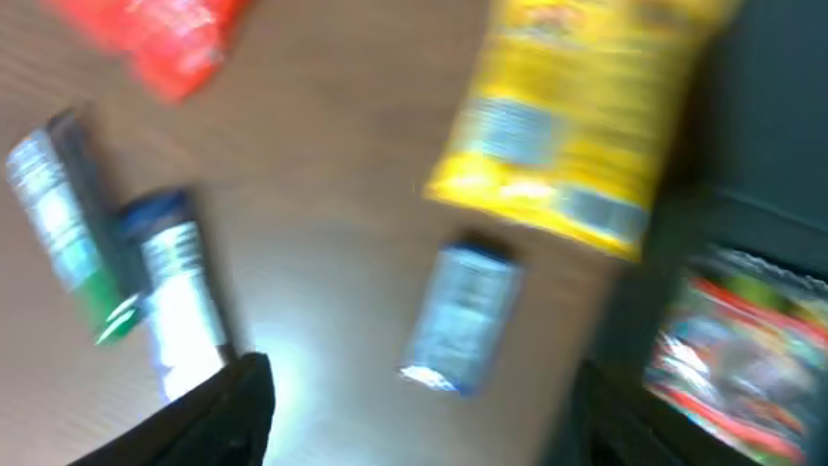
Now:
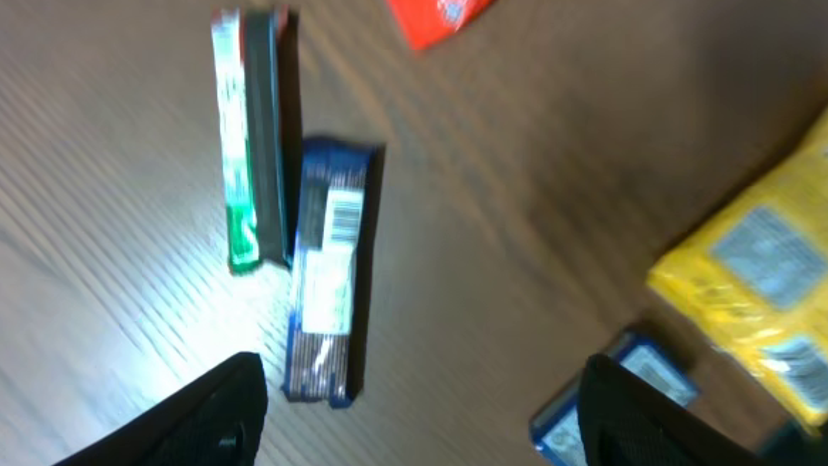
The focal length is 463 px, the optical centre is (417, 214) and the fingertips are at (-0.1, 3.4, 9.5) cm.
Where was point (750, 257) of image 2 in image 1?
[483, 137]
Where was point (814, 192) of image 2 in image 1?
[503, 64]
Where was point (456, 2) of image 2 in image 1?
[197, 50]
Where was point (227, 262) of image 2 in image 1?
[97, 339]
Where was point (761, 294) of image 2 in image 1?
[510, 162]
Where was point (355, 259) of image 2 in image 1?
[206, 275]
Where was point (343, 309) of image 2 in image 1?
[211, 321]
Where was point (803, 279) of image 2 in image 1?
[534, 135]
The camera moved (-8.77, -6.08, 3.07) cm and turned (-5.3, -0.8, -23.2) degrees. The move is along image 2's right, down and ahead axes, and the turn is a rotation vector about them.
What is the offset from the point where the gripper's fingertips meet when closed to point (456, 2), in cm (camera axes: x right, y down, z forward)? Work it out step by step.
Same point in image 1: (197, 50)
Lens distortion: small
Without the rotation = (197, 50) rotated by (5.3, 0.8, 23.2) degrees = (289, -74)
Shift in x = 289 - 456 = -167 px
Pixels from centre = 289 - 417 = -128 px
Depth = (focal length * move right - pixels from centre * move ahead) / shift = (463 * (-8.77) - (-128) * 3.07) / (-167) = (-4060.51 - (-392.96)) / (-167) = -3667.55 / (-167) = 22.0 cm
Right of the camera = (x - centre x) * depth / focal length = (456 - 417) * 22.0 / 463 = 1.9 cm
Down from the camera = (y - centre y) * depth / focal length = (2 - 214) * 22.0 / 463 = -10.1 cm
Offset = (right, down, depth) - fingertips = (1.9, -10.1, 22.0) - (-0.1, 3.4, 9.5) = (2.0, -13.5, 12.5) cm
Would the fingertips close on that exact spot? no
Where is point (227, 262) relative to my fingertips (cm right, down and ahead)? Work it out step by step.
Same point in image 1: (97, 339)
Lens distortion: small
Without the rotation = (97, 339) rotated by (5.3, 0.8, 23.2) degrees = (94, 163)
Shift in x = 94 - 227 = -133 px
Pixels from centre = 94 - 417 = -323 px
Depth = (focal length * move right - pixels from centre * move ahead) / shift = (463 * (-8.77) - (-323) * 3.07) / (-133) = (-4060.51 - (-991.61)) / (-133) = -3068.9 / (-133) = 23.1 cm
Right of the camera = (x - centre x) * depth / focal length = (227 - 417) * 23.1 / 463 = -9.5 cm
Down from the camera = (y - centre y) * depth / focal length = (262 - 214) * 23.1 / 463 = 2.4 cm
Offset = (right, down, depth) - fingertips = (-9.5, 2.4, 23.1) - (-0.1, 3.4, 9.5) = (-9.4, -1.0, 13.6) cm
Would the fingertips close on that exact spot? no
